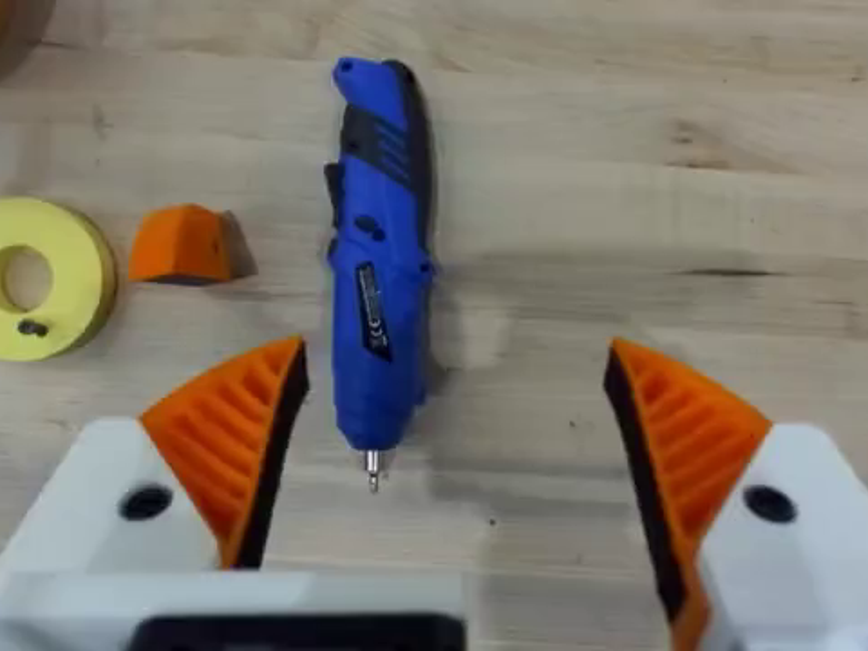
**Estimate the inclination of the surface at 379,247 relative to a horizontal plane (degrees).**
7 degrees

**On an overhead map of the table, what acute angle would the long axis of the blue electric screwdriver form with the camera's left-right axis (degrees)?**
90 degrees

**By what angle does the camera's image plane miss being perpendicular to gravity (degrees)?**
2 degrees

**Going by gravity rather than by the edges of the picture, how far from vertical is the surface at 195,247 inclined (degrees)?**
3 degrees

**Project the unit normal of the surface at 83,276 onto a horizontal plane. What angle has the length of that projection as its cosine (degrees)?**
89 degrees

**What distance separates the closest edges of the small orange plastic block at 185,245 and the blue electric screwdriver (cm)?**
5.4 centimetres

